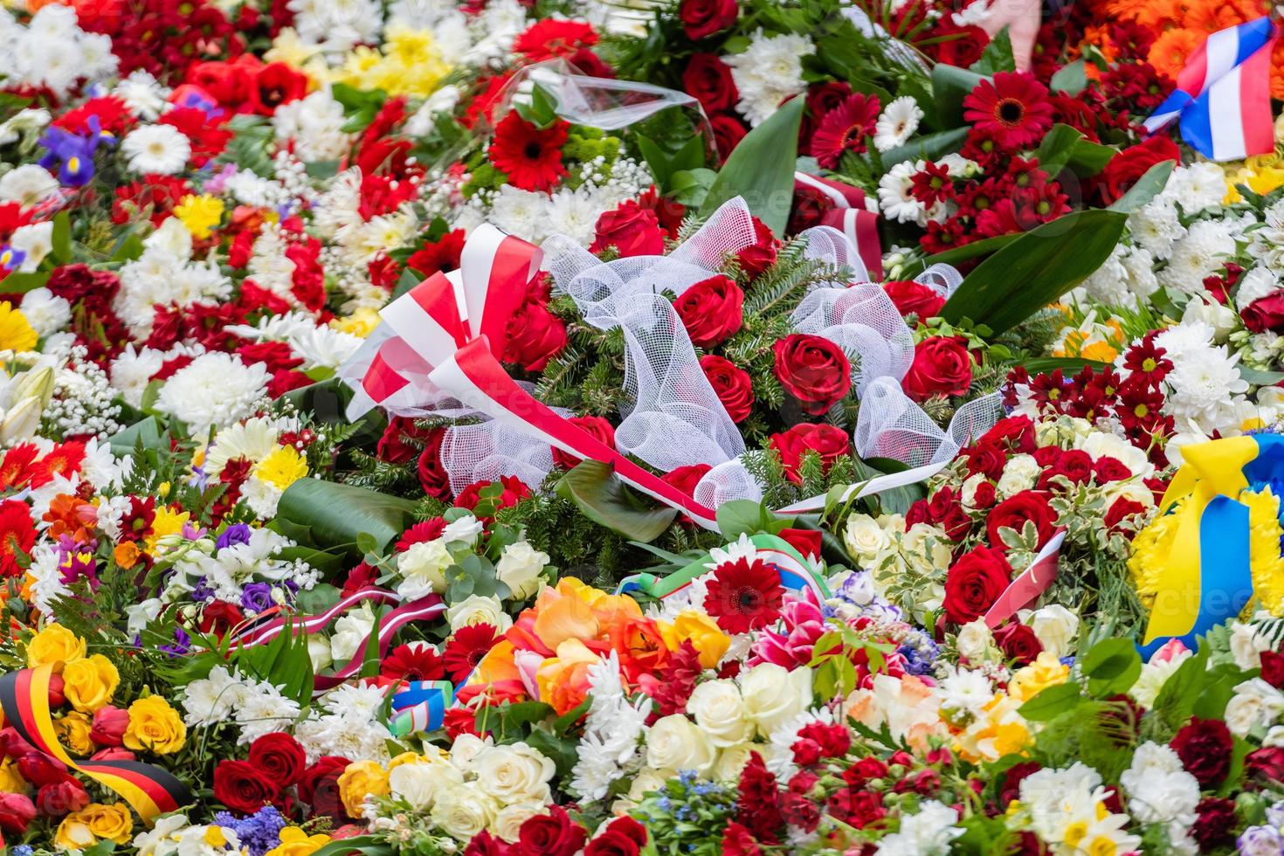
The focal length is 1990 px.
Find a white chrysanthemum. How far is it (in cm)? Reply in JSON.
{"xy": [213, 391], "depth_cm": 198.6}
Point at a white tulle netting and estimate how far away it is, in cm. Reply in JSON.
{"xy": [659, 341], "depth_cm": 177.6}
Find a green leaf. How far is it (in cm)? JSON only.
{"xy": [1035, 270], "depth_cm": 191.2}
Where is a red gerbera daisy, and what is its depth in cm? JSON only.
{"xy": [1010, 109], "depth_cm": 203.5}
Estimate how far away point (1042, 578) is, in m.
1.597
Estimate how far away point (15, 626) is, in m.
1.730
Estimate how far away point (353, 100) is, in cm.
254.8
